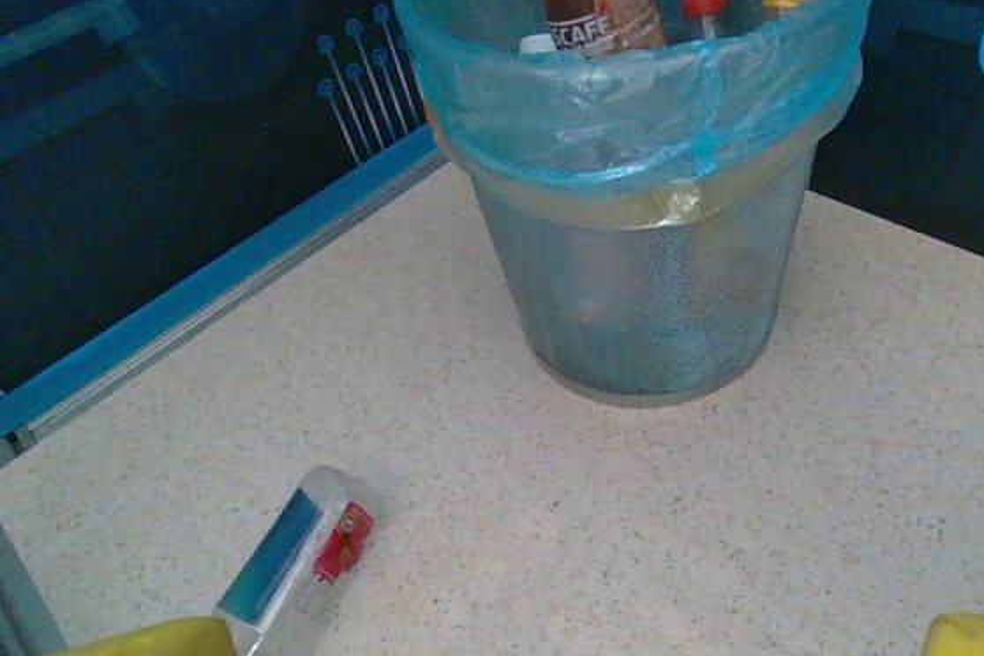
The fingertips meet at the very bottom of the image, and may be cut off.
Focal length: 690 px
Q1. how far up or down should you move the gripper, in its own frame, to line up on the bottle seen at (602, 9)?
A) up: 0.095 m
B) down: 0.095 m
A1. A

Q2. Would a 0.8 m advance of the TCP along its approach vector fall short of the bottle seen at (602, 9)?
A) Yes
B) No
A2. B

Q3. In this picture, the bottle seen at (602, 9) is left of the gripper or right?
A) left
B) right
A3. B

